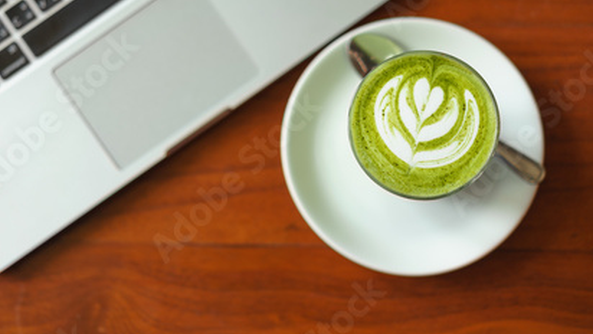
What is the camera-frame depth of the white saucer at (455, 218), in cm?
57.4
